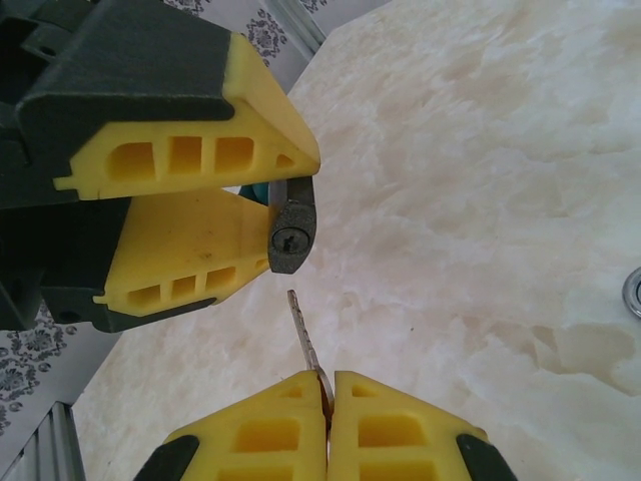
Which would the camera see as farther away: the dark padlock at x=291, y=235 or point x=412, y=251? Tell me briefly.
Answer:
Looks like point x=412, y=251.
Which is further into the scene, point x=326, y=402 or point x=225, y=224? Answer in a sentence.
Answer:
Point x=225, y=224 is the more distant one.
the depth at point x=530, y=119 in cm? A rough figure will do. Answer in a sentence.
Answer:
I'd estimate 27 centimeters.
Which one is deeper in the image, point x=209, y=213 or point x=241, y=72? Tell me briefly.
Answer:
point x=209, y=213
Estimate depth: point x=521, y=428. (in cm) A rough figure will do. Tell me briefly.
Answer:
Roughly 17 centimeters from the viewpoint.
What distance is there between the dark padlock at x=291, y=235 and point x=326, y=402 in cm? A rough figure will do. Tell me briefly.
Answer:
Around 5 centimeters, point to point.
